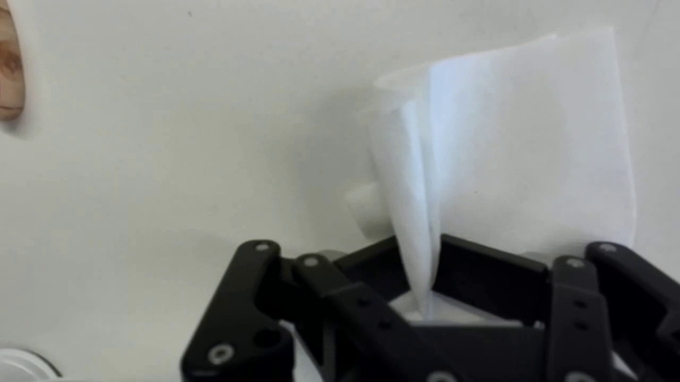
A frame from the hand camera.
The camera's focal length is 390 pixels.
Checking: how far is the spot at pixel (183, 127) from my camera right now? Answer in a sentence.
In this image, the depth of the spot at pixel (183, 127) is roughly 151 mm.
Please tell me whether the spot at pixel (62, 297) or the spot at pixel (441, 251) is farther from the camera. Answer in a sentence.
Between the spot at pixel (62, 297) and the spot at pixel (441, 251), the one lying at greater depth is the spot at pixel (62, 297).
how far is the spot at pixel (578, 234) from the spot at pixel (319, 243) in real life
Answer in a sentence.
A string stretched from the spot at pixel (319, 243) to the spot at pixel (578, 234) would measure 97 mm.
Let me know the depth of the spot at pixel (593, 146). Answer in a sentence.
The distance between the camera and the spot at pixel (593, 146) comes out to 140 mm.
Let me know the depth of the spot at pixel (309, 213). Answer in a sentence.
The distance between the camera and the spot at pixel (309, 213) comes out to 151 mm.
How far off is the spot at pixel (578, 234) from whoever took this picture? Answer in a sentence.
In this image, the depth of the spot at pixel (578, 234) is roughly 144 mm.
Using depth, how far is the spot at pixel (309, 213) from the spot at pixel (441, 251)? Answer in a sentence.
The real-world distance between the spot at pixel (309, 213) and the spot at pixel (441, 251) is approximately 51 mm.
What depth would a depth sensor at the camera report for the spot at pixel (319, 243)? Answer in a sentence.
The spot at pixel (319, 243) appears at a camera distance of 152 mm.
